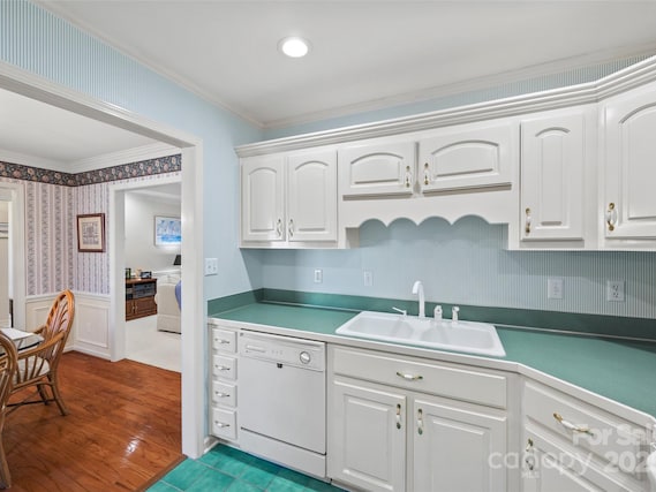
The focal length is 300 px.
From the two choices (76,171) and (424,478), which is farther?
(76,171)

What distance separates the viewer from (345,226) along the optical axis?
6.86ft

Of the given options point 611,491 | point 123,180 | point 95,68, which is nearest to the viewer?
point 611,491

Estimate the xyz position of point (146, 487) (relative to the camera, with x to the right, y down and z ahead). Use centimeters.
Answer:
(-108, 143, 179)

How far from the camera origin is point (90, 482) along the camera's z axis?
184cm

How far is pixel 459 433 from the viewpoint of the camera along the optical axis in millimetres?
1484

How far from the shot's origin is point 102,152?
11.9 ft

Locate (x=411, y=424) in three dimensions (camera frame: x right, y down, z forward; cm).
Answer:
(43, 92, 158)

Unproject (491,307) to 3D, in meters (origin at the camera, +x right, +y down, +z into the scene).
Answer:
(1.06, 0.40, 1.99)

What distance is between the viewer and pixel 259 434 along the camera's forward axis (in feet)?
6.51

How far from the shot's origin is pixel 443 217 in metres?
1.83

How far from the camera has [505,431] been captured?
55.8 inches

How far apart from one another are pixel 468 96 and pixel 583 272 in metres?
1.30

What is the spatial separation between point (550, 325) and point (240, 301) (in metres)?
2.14

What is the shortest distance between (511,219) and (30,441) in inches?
141

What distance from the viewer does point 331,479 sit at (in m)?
1.83

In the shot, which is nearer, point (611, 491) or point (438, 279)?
point (611, 491)

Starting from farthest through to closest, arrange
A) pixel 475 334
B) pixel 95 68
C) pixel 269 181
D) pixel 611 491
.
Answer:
pixel 269 181
pixel 475 334
pixel 95 68
pixel 611 491

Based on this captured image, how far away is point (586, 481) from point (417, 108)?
2136 millimetres

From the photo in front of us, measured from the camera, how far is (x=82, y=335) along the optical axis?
13.1ft

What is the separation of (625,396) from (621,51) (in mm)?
1792

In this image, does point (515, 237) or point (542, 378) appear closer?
point (542, 378)

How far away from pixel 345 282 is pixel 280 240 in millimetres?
612
